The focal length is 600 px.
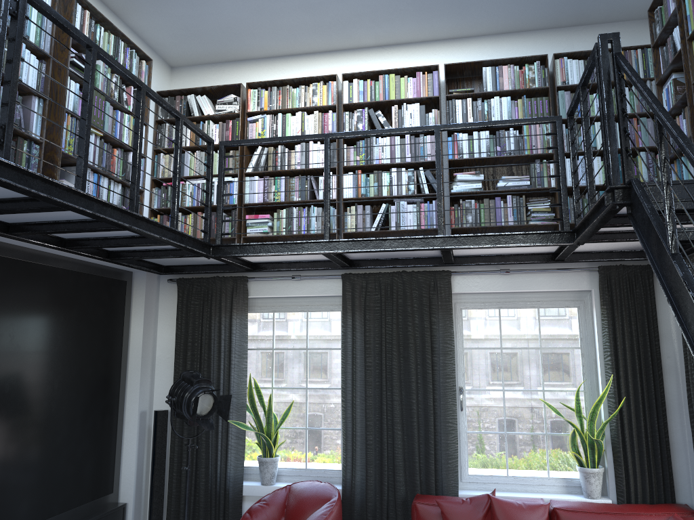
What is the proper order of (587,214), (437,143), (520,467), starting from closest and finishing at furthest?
(587,214)
(437,143)
(520,467)

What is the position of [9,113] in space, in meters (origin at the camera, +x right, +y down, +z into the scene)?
(-1.45, -0.53, 2.58)

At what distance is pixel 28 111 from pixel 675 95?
4142 millimetres

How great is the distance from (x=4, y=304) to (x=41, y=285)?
36 cm

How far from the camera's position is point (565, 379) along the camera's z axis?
194 inches

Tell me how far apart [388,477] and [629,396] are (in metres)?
1.97

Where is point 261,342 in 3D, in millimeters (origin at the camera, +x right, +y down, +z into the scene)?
(-784, 973, 5489)

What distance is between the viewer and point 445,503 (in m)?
4.31

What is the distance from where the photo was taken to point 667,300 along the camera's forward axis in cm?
242

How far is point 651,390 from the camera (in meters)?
4.54

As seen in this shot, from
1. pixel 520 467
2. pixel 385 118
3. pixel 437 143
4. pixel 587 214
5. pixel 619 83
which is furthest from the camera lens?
pixel 385 118

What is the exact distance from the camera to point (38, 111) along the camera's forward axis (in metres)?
3.71

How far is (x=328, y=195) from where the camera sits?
448cm

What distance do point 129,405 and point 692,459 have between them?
453 centimetres

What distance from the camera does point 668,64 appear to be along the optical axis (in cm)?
413

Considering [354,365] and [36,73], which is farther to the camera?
[354,365]

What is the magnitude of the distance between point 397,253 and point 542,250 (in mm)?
1159

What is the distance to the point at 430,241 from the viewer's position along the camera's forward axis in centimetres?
427

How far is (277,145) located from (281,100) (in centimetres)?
40

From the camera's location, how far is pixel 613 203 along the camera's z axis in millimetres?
2944

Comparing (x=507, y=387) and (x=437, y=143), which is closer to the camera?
(x=437, y=143)

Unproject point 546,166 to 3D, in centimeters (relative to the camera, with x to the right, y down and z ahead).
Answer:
(162, -57, 487)

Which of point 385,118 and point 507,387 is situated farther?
point 385,118
